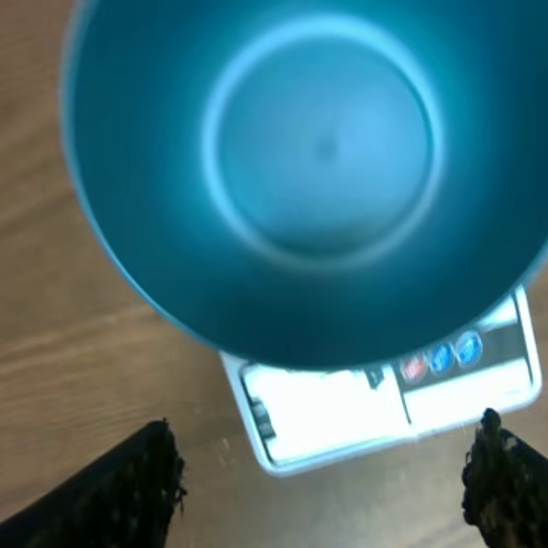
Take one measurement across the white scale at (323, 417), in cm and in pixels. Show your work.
Physical size: about 15.2 cm
Opposite edges: (242, 418), (536, 351)
Apparent size = sqrt((536 - 242)^2 + (418 - 351)^2) = 302 px
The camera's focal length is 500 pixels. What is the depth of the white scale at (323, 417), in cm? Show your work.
Distance = focal length * physical size / apparent size = 500 * 15.2 / 302 = 25.2 cm
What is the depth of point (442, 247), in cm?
21.0
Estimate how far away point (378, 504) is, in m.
0.272
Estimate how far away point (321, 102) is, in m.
0.224
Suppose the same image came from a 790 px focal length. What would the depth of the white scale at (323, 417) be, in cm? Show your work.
Distance = focal length * physical size / apparent size = 790 * 15.2 / 302 = 39.8 cm
